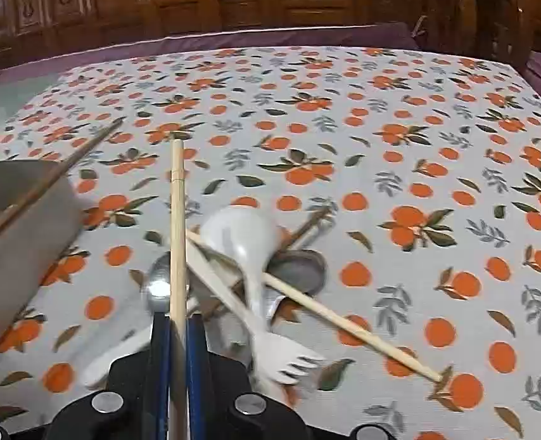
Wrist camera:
How far does the white spoon seen at (x=241, y=231) lie from the point of view of this shot, in centimetres? -> ~24.5 cm
How far does the pale bamboo chopstick seen at (x=177, y=234) lie from the point of view of this shot, in centimetres? -> ~14.1 cm
How far does the tray seen at (x=3, y=285) lie from the point of view of this shot, in centimetres? -> ~21.7 cm
How far does the white fork seen at (x=288, y=361) lie from the point of view of this shot, in centimetres? -> ~19.6 cm
